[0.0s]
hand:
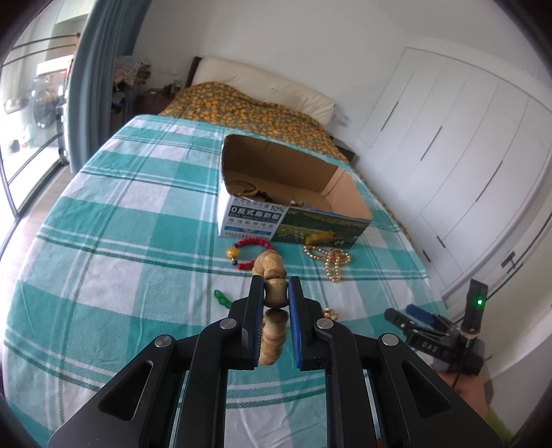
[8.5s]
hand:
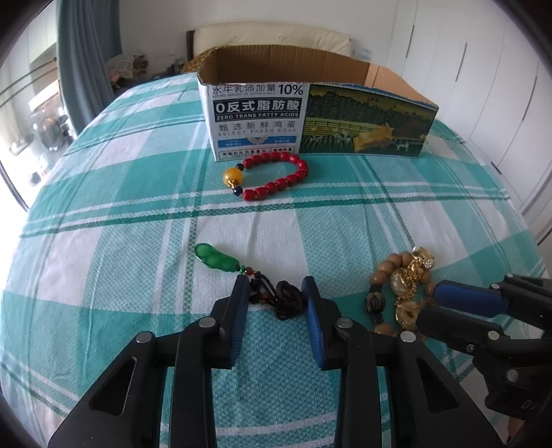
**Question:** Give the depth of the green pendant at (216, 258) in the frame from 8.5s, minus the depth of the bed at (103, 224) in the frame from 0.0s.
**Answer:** -11.3 centimetres

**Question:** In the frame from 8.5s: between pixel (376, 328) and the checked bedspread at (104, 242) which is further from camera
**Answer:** The checked bedspread at (104, 242)

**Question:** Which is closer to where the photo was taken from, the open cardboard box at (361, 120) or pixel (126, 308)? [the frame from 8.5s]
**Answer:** Pixel (126, 308)

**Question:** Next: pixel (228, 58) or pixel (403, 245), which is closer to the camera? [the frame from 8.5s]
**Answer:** Pixel (403, 245)

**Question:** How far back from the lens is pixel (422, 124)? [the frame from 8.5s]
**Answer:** ~19.4 centimetres

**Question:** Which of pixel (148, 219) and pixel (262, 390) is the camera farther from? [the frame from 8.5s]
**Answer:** Pixel (148, 219)

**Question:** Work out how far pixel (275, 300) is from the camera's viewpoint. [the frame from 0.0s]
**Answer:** ~11.2 centimetres

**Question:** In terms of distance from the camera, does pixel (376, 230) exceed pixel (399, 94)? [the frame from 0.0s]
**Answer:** No

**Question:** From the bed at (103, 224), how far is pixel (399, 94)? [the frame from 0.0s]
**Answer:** ~309.7 centimetres

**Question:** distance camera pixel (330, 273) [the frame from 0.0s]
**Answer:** ~35.6 centimetres

